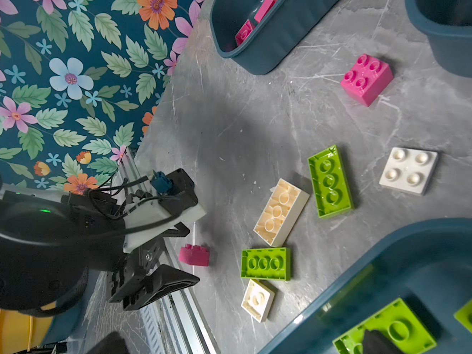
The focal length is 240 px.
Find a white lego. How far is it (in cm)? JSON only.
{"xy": [409, 166], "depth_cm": 19.2}
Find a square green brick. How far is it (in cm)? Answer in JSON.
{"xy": [267, 263], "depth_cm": 26.4}
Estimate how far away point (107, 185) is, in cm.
75.4
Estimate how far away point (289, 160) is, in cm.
28.9
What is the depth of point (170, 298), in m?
0.396
